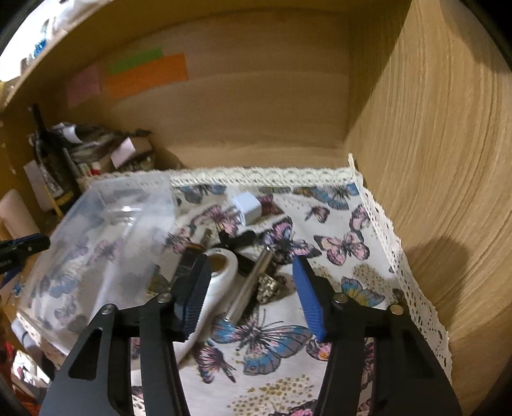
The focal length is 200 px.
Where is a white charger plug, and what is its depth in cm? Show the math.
Position in the image: (246, 206)
Endpoints: (241, 192), (255, 222)
Apparent span = √((255 − 241)² + (222 − 192)²) = 33 px
Actual span ≈ 4.6 cm
Distance from the camera = focal length × actual span / apparent span = 200 × 4.6 / 33 = 27.9 cm
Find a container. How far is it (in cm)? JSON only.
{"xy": [106, 237], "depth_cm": 26.9}
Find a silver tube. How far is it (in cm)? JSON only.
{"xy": [253, 282], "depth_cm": 20.0}
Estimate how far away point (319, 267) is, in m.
0.219
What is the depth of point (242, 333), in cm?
16.6
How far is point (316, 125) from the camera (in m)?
0.359
